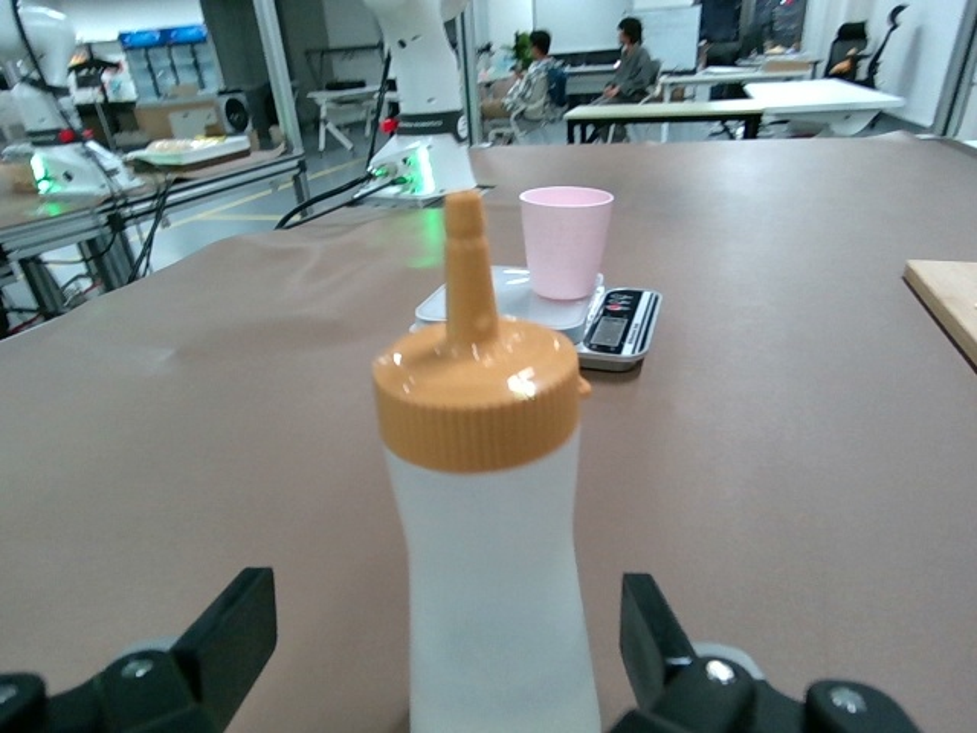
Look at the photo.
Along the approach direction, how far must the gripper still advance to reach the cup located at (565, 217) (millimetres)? Approx. 314 millimetres
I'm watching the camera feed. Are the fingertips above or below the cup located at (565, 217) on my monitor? Below
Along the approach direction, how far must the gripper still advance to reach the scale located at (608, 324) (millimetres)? Approx. 343 millimetres
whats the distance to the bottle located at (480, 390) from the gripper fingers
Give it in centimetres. Approx. 6.5 centimetres
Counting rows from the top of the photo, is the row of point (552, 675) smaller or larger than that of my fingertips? Larger
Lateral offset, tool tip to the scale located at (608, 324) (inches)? Right by 4.4 inches
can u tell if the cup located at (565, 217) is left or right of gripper Right
